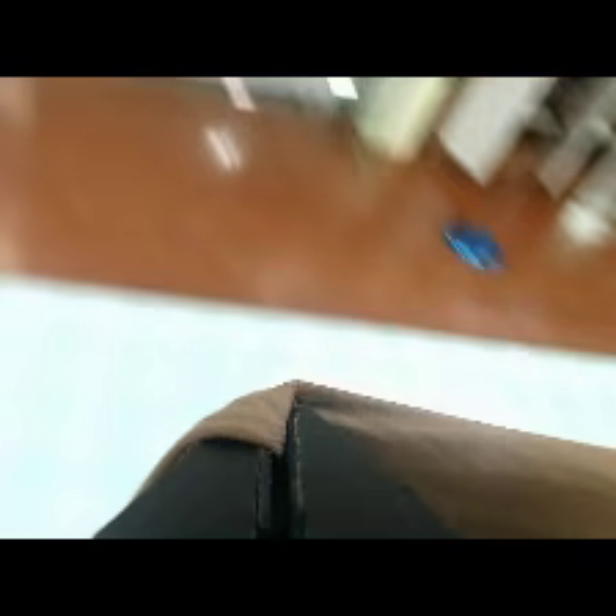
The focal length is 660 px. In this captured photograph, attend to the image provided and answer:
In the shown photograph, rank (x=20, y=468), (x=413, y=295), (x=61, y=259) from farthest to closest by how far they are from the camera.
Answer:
1. (x=413, y=295)
2. (x=61, y=259)
3. (x=20, y=468)

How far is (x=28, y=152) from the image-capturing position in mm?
846

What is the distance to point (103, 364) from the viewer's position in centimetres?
65.6

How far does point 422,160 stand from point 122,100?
519mm

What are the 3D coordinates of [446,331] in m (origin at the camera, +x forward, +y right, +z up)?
(0.858, 0.207, -0.016)

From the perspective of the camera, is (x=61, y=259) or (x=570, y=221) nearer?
(x=61, y=259)

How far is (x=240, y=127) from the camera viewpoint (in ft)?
3.463

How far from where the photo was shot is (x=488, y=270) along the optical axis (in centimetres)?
98.3

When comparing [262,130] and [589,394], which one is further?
[262,130]

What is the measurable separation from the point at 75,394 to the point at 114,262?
7.64 inches

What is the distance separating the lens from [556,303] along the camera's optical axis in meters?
0.978

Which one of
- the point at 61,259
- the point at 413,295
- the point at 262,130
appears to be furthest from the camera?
the point at 262,130

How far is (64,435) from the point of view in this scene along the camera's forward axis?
588 mm

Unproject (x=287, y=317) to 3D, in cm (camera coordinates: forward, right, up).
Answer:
(78.5, 0.0, 0.1)

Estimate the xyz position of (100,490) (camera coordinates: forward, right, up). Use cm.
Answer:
(56.2, -15.9, -14.7)

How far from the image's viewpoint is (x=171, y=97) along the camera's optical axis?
1.054m

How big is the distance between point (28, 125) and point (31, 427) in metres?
0.483

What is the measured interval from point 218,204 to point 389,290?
0.843ft

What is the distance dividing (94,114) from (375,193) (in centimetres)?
43.7

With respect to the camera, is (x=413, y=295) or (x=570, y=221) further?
(x=570, y=221)

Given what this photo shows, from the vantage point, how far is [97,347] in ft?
2.195

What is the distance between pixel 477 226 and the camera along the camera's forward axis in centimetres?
106.5

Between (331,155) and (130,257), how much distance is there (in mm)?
445
